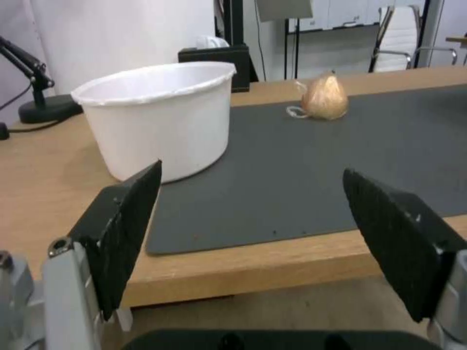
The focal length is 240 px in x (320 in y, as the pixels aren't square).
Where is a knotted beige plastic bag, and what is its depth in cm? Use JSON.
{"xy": [325, 101], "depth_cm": 45.0}
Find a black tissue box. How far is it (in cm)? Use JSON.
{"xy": [237, 54], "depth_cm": 66.5}
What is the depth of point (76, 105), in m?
0.615
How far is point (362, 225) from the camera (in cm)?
10.8
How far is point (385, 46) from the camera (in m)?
2.254
